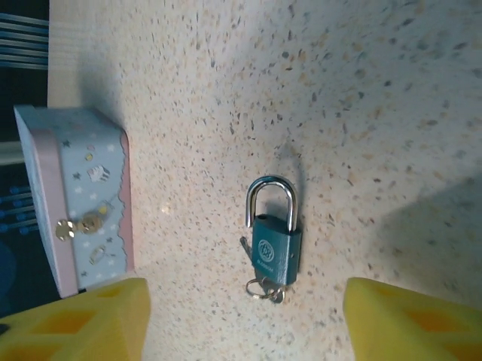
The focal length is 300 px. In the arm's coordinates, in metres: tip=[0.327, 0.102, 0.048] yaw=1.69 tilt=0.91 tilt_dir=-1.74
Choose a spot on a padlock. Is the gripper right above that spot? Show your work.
Padlock: at (273, 243)
Spot straight below the gripper: (326, 253)
Error right in the image ≈ -0.019 m
Error up in the image ≈ 0.001 m
Image right, in the arm's axes = (cos(yaw), sin(yaw)) = (cos(1.69), sin(1.69)) = (-0.119, 0.993)
Image up, in the arm's axes = (-sin(yaw), cos(yaw)) = (-0.993, -0.119)
Move = error right × image right + error up × image up = -0.019 × (-0.119, 0.993) + 0.001 × (-0.993, -0.119) = (0.001, -0.019) m
Target = tip + move = (0.327, 0.102) + (0.001, -0.019) = (0.328, 0.083) m
Length of the move = √(0.001² + (-0.019)²) = 0.019 m
Lined up (within 0.02 m)? 0.019 < 0.02, so yes
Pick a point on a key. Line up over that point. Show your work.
Key: at (266, 288)
Spot straight below the gripper: (326, 253)
Error right in the image ≈ -0.030 m
Error up in the image ≈ -0.029 m
Image right, in the arm's axes = (cos(yaw), sin(yaw)) = (cos(1.69), sin(1.69)) = (-0.119, 0.993)
Image up, in the arm's axes = (-sin(yaw), cos(yaw)) = (-0.993, -0.119)
Move = error right × image right + error up × image up = -0.030 × (-0.119, 0.993) + (-0.029) × (-0.993, -0.119) = (0.032, -0.026) m
Target = tip + move = (0.327, 0.102) + (0.032, -0.026) = (0.359, 0.076) m
Length of the move = √(0.032² + (-0.026)²) = 0.041 m
Lined up to begin with (within 0.02 m)? 0.041 ≥ 0.02, so no
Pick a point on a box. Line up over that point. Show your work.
Box: at (83, 187)
Spot straight below the gripper: (326, 253)
Error right in the image ≈ -0.228 m
Error up in the image ≈ -0.008 m, ignoring height (the point only appears above the landing spot because of the viewpoint)
Image right, in the arm's axes = (cos(yaw), sin(yaw)) = (cos(1.69), sin(1.69)) = (-0.119, 0.993)
Image up, in the arm's axes = (-sin(yaw), cos(yaw)) = (-0.993, -0.119)
Move = error right × image right + error up × image up = -0.228 × (-0.119, 0.993) + (-0.008) × (-0.993, -0.119) = (0.035, -0.225) m
Target = tip + move = (0.327, 0.102) + (0.035, -0.225) = (0.362, -0.123) m
Length of the move = √(0.035² + (-0.225)²) = 0.228 m
Lined up to begin with (within 0.02 m)? 0.228 ≥ 0.02, so no
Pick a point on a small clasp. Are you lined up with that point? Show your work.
Small clasp: at (71, 226)
Spot straight below the gripper: (326, 253)
Error right in the image ≈ -0.234 m
Error up in the image ≈ -0.044 m, ignoring height (the point only appears above the landing spot because of the viewpoint)
Image right, in the arm's axes = (cos(yaw), sin(yaw)) = (cos(1.69), sin(1.69)) = (-0.119, 0.993)
Image up, in the arm's axes = (-sin(yaw), cos(yaw)) = (-0.993, -0.119)
Move = error right × image right + error up × image up = -0.234 × (-0.119, 0.993) + (-0.044) × (-0.993, -0.119) = (0.072, -0.227) m
Target = tip + move = (0.327, 0.102) + (0.072, -0.227) = (0.399, -0.125) m
Length of the move = √(0.072² + (-0.227)²) = 0.238 m
Lined up (within 0.02 m)? 0.238 ≥ 0.02, so no
